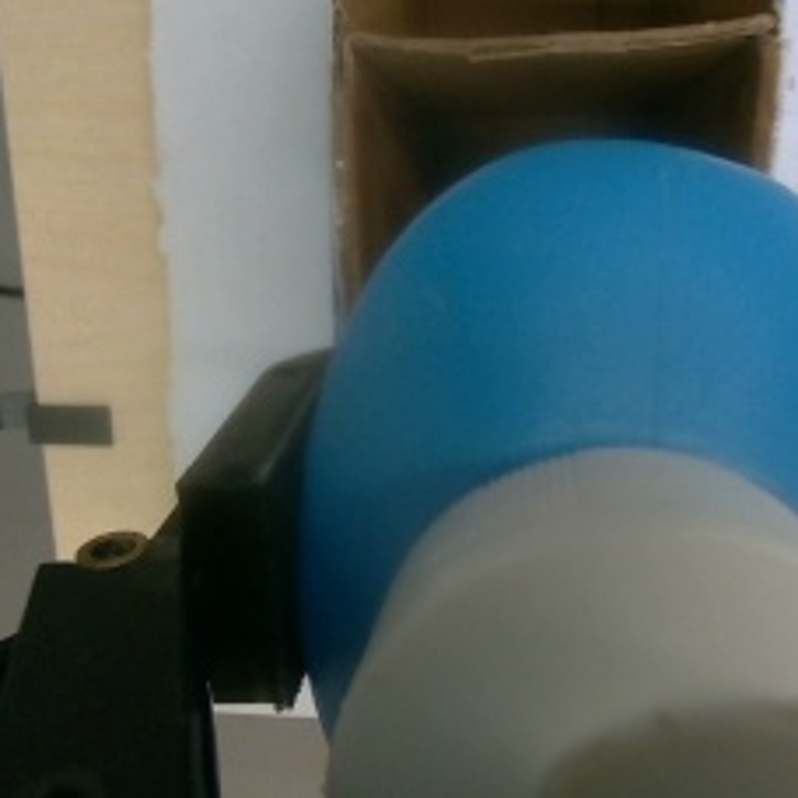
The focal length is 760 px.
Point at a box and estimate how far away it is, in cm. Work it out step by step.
Position in the image: (509, 54)
Opposite edges: (337, 133), (771, 133)
Size in pixels = 771 - 337 = 434 px
True size ≈ 9.9 cm
Depth = focal length · true size / size in pixels = 760 · 9.9 / 434 = 17.3 cm
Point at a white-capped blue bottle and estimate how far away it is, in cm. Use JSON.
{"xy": [523, 456], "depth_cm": 6.8}
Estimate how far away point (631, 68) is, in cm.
19.6
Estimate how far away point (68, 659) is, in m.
0.06
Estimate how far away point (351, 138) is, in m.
0.18
